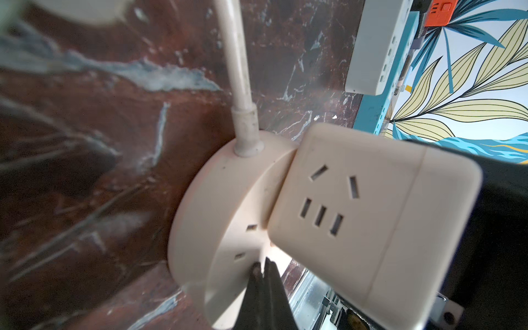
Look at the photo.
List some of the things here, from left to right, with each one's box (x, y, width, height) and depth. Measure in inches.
round white power strip: [168, 131, 130, 198], 2.7 in
white plug adapter: [268, 123, 214, 207], 2.3 in
white power strip: [345, 0, 68, 95], 6.4 in

